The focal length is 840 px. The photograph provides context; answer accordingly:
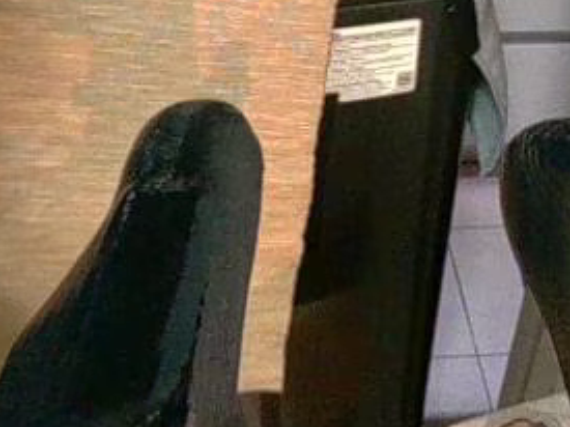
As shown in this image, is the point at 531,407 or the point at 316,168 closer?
the point at 531,407

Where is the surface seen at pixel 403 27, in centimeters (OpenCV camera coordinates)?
(6.2, -9.8, 43.2)

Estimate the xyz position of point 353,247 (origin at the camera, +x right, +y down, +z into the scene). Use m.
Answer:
(0.041, 0.020, 0.521)

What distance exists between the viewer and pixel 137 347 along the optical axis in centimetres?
6.4

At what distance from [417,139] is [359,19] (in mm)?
87

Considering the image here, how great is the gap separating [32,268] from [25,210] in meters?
0.04

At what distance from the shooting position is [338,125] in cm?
46.0

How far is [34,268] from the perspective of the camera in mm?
499

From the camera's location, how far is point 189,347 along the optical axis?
0.211ft

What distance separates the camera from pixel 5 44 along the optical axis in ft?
1.37

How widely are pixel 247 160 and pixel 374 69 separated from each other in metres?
0.36

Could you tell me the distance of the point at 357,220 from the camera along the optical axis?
50.7cm

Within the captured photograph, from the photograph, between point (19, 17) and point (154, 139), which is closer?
point (154, 139)

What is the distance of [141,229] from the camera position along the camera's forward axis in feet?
0.24

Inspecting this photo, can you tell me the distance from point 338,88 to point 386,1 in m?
0.05

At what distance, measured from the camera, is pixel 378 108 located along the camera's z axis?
0.46 metres

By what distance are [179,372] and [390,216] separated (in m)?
0.45

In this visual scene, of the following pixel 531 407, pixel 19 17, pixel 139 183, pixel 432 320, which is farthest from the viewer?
pixel 432 320

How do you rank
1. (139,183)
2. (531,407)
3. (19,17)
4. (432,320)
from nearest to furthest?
(139,183), (531,407), (19,17), (432,320)

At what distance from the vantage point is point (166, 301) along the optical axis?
0.217ft

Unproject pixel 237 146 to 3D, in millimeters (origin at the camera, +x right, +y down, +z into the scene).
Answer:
(-5, -8, 93)
